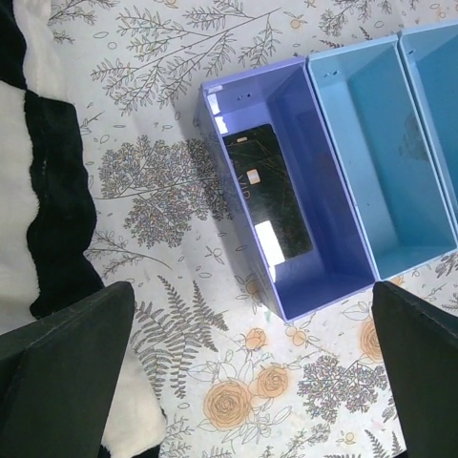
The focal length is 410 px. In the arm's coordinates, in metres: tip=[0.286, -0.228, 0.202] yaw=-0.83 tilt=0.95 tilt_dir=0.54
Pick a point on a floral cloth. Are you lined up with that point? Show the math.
Floral cloth: pixel (274, 390)
Where the gripper would land, going straight down: (194, 267)
Gap right in the image ≈ 0.068 m
Gap up in the image ≈ -0.105 m
Image right, in the arm's axes = (cos(yaw), sin(yaw)) = (cos(-0.83), sin(-0.83)) = (0.675, -0.738)
Image up, in the arm's axes = (-sin(yaw), cos(yaw)) = (0.738, 0.675)
Move = gap right × image right + gap up × image up = 0.068 × (0.675, -0.738) + (-0.105) × (0.738, 0.675) = (-0.032, -0.121) m
Goal = tip + move = (0.286, -0.228) + (-0.032, -0.121) = (0.254, -0.349) m
Distance to move = √((-0.032)² + (-0.121)²) = 0.125 m
Lined up (within 0.02 m)? 0.125 ≥ 0.02, so no
